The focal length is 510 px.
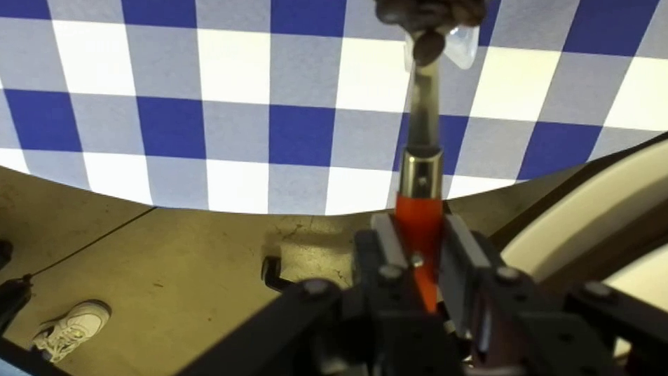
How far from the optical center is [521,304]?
0.377 feet

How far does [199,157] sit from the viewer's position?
339 mm

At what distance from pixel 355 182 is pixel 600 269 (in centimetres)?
51.0

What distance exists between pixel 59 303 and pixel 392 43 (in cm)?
170.1

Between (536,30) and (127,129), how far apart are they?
253 millimetres

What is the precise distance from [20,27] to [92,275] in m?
1.458

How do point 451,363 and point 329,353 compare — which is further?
point 329,353

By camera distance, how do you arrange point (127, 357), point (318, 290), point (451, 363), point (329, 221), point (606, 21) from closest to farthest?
point (451, 363) → point (318, 290) → point (606, 21) → point (329, 221) → point (127, 357)

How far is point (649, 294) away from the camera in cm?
70.7

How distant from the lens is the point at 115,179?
0.349 meters

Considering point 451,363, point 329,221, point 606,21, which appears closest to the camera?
point 451,363

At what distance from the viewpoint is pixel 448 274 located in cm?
15.5

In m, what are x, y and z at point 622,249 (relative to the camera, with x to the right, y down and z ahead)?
(0.388, 0.083, 0.702)

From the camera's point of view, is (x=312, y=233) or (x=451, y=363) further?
(x=312, y=233)

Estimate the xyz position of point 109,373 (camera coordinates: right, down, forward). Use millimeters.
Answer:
(-838, 693, 1892)

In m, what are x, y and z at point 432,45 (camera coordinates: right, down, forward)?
(0.028, -0.041, 0.148)

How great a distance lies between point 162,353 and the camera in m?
1.824

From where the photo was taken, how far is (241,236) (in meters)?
1.481

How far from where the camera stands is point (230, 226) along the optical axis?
57.39 inches

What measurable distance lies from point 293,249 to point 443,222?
1369mm

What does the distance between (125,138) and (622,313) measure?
0.299m

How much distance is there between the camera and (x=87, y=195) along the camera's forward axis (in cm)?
138.5
